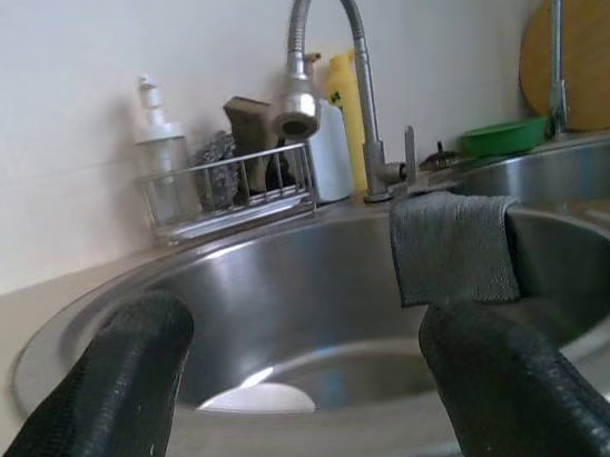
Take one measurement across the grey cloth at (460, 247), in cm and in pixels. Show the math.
Real size ≈ 12.1 cm
Endpoints: (393, 250), (507, 246)
Size in pixels = √((507 - 393)² + (250 - 246)²) = 114 px
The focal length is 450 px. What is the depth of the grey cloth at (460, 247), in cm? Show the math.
Distance = focal length · real size / size in pixels = 450 · 12.1 / 114 = 47.8 cm
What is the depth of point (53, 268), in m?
0.501
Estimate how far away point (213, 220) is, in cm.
50.7
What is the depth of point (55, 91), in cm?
47.9
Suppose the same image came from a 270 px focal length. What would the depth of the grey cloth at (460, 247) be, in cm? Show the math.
Distance = focal length · real size / size in pixels = 270 · 12.1 / 114 = 28.7 cm
